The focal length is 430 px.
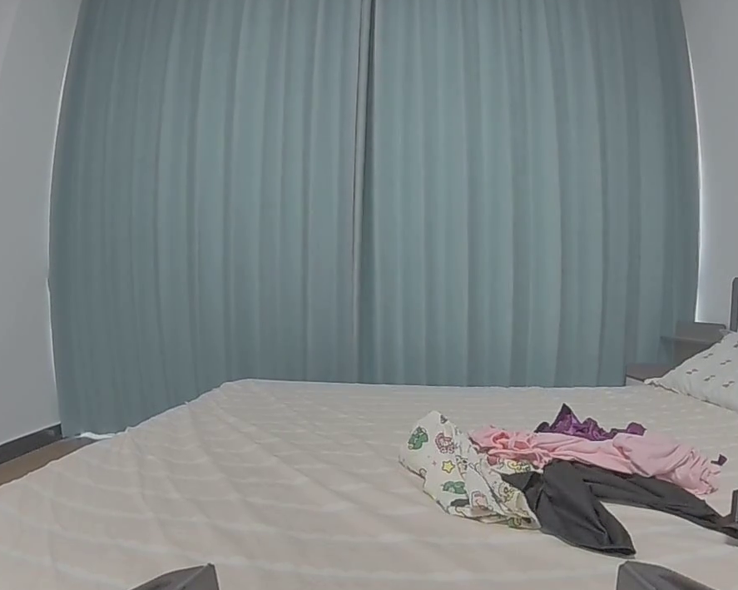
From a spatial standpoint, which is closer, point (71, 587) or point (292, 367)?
point (71, 587)

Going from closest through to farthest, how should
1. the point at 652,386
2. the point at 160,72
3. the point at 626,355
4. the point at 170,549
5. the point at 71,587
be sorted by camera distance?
the point at 71,587 < the point at 170,549 < the point at 652,386 < the point at 626,355 < the point at 160,72

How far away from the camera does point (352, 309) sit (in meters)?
1.866

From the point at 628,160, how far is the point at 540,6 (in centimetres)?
87.8

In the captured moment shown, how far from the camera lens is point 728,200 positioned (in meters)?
1.504

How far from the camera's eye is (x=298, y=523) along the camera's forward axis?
52.2 centimetres

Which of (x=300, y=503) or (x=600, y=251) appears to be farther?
(x=600, y=251)

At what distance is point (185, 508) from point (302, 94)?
1864 millimetres

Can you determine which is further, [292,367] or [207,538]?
[292,367]

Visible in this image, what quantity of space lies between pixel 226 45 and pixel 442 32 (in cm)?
104.1

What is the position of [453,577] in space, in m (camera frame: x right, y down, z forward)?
(0.087, 0.303, 0.396)

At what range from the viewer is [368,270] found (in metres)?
1.897

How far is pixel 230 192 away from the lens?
6.477 feet

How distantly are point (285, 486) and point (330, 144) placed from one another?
161.3cm

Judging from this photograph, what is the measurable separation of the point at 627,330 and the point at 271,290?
1646mm

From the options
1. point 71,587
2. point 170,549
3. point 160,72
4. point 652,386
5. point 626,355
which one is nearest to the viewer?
point 71,587

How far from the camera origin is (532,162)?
183.8 cm

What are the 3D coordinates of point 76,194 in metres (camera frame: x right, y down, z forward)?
(-1.546, -0.570, 2.082)

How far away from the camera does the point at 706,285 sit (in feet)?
5.436

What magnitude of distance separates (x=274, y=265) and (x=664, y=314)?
1.834 metres

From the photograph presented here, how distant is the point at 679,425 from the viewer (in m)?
0.909

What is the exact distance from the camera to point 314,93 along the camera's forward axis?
1.943m

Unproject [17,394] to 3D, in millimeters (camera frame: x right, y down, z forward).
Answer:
(-1802, 433, 1836)
